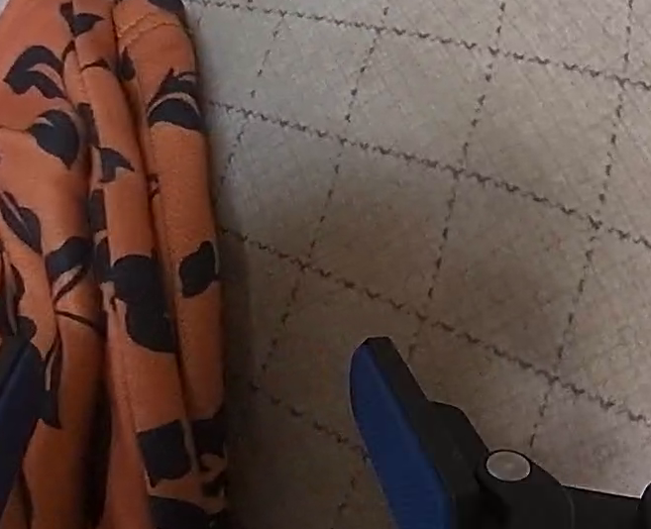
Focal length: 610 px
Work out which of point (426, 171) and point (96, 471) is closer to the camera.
Point (96, 471).

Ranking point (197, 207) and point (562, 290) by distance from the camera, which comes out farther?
Point (197, 207).

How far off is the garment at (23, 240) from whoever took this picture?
13.9cm.

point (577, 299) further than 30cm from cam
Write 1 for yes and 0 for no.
0

